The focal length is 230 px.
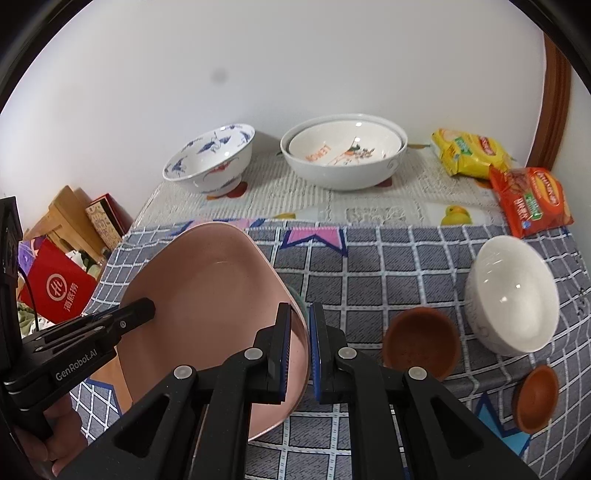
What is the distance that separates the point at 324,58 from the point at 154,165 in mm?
481

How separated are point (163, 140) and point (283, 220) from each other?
40.5cm

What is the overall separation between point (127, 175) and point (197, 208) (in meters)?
0.377

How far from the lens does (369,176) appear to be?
0.273m

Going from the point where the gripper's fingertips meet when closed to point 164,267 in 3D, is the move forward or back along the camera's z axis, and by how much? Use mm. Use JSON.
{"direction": "forward", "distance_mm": 27}

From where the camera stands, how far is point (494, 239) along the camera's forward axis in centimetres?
16.7

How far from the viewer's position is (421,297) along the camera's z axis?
8.33 inches

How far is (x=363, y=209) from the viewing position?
0.951ft

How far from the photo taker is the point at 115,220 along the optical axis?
58.7 cm

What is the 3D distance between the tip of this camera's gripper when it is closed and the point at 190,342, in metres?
0.088

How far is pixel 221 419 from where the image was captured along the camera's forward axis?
0.045m

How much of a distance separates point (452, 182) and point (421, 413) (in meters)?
0.377

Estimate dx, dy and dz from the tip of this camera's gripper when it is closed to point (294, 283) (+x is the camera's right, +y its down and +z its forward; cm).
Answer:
(-0.7, -0.3, 11.7)

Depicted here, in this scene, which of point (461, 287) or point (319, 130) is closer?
point (461, 287)

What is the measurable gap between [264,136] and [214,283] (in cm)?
37.6

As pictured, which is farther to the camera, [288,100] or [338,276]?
[288,100]

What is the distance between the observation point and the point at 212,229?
152mm

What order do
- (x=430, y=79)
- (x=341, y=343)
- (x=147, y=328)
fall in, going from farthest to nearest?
(x=430, y=79) → (x=147, y=328) → (x=341, y=343)

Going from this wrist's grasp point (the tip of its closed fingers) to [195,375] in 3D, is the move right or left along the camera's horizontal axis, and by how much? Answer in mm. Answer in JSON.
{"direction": "left", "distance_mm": 36}

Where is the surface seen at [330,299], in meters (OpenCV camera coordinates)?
(0.031, 0.049, 0.231)

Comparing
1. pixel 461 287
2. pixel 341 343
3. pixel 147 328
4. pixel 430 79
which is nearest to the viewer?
pixel 341 343

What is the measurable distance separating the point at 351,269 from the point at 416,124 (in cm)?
34.9

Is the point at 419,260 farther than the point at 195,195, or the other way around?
the point at 195,195

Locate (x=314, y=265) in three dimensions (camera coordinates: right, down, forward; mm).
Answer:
(17, 16, 258)

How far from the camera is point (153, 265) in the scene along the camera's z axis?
15.1cm

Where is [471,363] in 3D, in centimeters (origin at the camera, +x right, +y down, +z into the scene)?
(16.7, 10.9, 15.5)

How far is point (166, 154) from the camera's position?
45.9 centimetres
